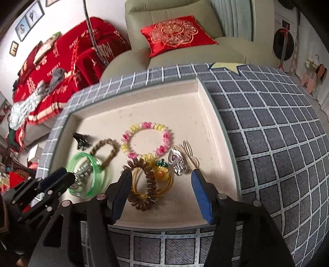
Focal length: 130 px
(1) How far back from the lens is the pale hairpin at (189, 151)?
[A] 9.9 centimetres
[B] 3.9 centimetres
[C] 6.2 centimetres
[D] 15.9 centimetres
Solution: [D]
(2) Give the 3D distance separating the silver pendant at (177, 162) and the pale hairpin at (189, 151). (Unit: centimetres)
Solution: 2.3 centimetres
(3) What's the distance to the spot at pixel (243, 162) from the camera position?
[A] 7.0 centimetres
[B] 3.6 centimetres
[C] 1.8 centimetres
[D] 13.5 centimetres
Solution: [D]
